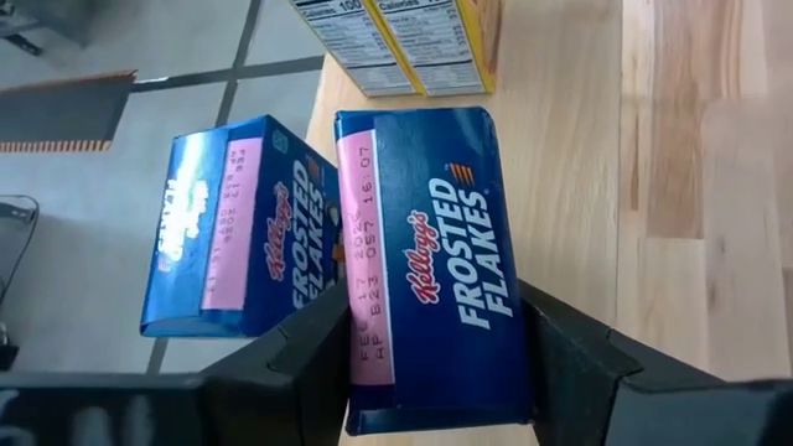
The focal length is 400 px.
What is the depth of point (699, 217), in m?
0.308
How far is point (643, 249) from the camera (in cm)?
31.6
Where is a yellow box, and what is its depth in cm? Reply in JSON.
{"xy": [444, 31], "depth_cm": 19.2}
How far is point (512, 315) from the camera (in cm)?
8.1
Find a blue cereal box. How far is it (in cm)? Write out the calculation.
Location: (249, 253)
Opposite edges: (241, 123), (241, 336)
Apparent span = 336 - 123 = 213 px
True span ~ 6.8 cm
Distance = focal length * true span / apparent span = 400 * 6.8 / 213 = 12.8 cm
